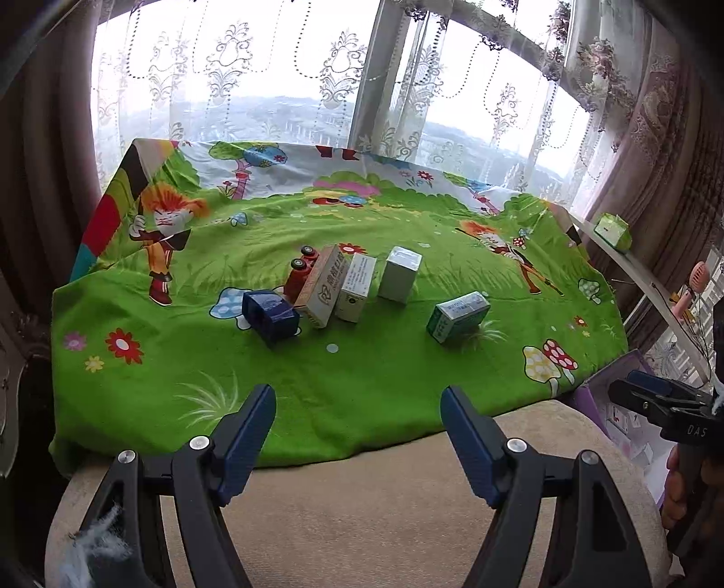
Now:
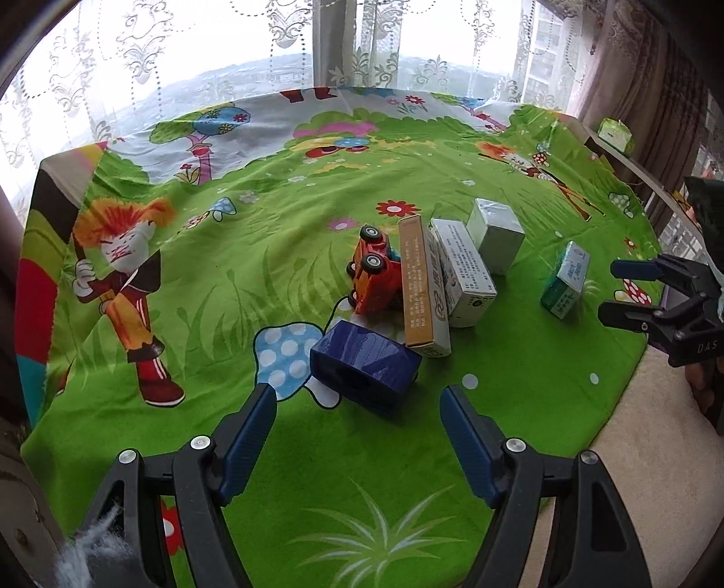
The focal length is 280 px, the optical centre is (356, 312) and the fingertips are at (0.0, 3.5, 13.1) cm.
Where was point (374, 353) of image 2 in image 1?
[272, 302]
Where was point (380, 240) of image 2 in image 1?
[312, 255]
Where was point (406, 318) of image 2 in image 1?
[300, 293]
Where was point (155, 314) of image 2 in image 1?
[174, 261]
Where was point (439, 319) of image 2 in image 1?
[321, 301]
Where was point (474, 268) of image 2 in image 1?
[360, 281]
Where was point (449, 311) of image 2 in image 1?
[335, 303]
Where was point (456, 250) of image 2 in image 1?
[356, 270]
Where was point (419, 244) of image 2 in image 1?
[326, 259]
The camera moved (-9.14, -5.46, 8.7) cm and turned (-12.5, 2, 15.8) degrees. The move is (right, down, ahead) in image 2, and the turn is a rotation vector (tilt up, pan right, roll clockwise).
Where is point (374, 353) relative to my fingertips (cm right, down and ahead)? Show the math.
Same point in image 1: (272, 302)
Lens distortion: small
Without the rotation = (272, 302) rotated by (12.5, -2, -15.8) degrees = (251, 266)
Disparity in x = 251 - 374 = -123 px
Pixels from centre = 251 - 356 = -105 px
Depth = (focal length * move right - pixels from centre * move ahead) / disparity = (280 * (-9.14) - (-105) * 8.7) / (-123) = (-2559.2 - (-913.5)) / (-123) = -1645.7 / (-123) = 13.4 cm
Right of the camera = (x - centre x) * depth / focal length = (374 - 356) * 13.4 / 280 = 0.9 cm
Down from the camera = (y - centre y) * depth / focal length = (353 - 312) * 13.4 / 280 = 2.0 cm
Offset = (right, down, depth) - fingertips = (0.9, 2.0, 13.4) - (0.0, 3.5, 13.1) = (0.9, -1.5, 0.3) cm
Between the fingers? maybe
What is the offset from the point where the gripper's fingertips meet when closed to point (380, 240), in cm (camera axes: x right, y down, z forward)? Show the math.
Same point in image 1: (312, 255)
Lens distortion: small
Without the rotation = (312, 255) rotated by (12.5, -2, -15.8) degrees = (275, 205)
Disparity in x = 275 - 380 = -105 px
Pixels from centre = 275 - 356 = -81 px
Depth = (focal length * move right - pixels from centre * move ahead) / disparity = (280 * (-9.14) - (-81) * 8.7) / (-105) = (-2559.2 - (-704.7)) / (-105) = -1854.5 / (-105) = 17.7 cm
Right of the camera = (x - centre x) * depth / focal length = (380 - 356) * 17.7 / 280 = 1.5 cm
Down from the camera = (y - centre y) * depth / focal length = (240 - 312) * 17.7 / 280 = -4.6 cm
Offset = (right, down, depth) - fingertips = (1.5, -4.6, 17.7) - (0.0, 3.5, 13.1) = (1.5, -8.1, 4.6) cm
Between the fingers? no
